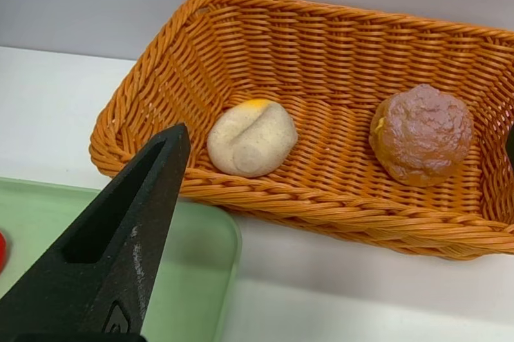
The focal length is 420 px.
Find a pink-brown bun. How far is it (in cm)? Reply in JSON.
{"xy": [422, 134], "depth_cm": 28.8}
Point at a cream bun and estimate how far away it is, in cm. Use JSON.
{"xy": [252, 137], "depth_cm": 30.0}
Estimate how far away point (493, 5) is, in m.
0.34
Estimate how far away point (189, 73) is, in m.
0.33
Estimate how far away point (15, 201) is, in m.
0.32
